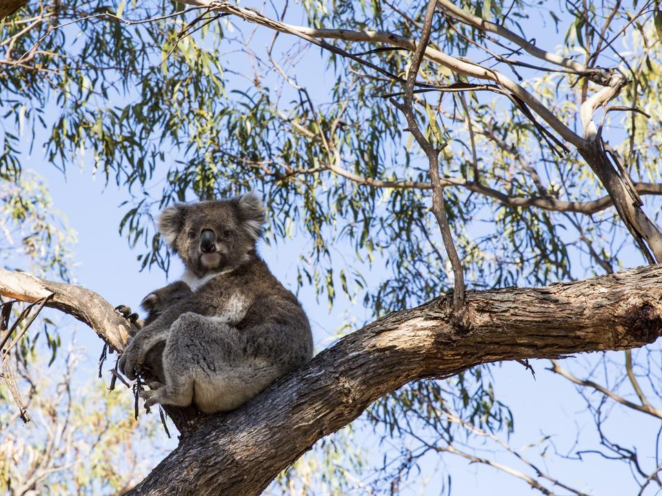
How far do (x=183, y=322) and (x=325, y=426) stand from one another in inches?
39.3

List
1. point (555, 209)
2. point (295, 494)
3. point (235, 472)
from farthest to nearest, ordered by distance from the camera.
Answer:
point (295, 494), point (555, 209), point (235, 472)

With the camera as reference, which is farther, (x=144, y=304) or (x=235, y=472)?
(x=144, y=304)

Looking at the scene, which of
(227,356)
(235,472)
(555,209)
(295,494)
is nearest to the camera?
(235,472)

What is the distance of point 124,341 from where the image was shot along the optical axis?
282 inches

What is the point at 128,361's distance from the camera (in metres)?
6.75

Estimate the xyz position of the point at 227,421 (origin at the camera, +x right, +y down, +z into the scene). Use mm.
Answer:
(-362, 605, 6116)

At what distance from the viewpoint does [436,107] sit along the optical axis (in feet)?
36.0

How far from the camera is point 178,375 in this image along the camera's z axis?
21.5ft

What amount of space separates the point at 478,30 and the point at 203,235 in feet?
10.8

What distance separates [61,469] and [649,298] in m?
14.3

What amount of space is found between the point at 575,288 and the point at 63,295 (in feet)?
7.19

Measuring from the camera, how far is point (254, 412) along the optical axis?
6.09m

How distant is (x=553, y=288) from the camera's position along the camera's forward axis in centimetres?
650

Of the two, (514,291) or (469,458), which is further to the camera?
(469,458)

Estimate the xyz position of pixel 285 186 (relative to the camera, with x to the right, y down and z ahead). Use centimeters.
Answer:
(-35, -47, 1349)

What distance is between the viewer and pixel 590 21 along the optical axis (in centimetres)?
1146

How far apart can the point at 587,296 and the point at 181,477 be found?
1684 millimetres

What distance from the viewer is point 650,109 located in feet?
53.4

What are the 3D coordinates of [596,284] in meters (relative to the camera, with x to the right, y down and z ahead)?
(0.98, 0.13, 6.51)

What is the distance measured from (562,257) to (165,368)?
7233 mm

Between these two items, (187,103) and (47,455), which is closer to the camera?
(187,103)

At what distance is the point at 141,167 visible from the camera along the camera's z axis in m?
13.0
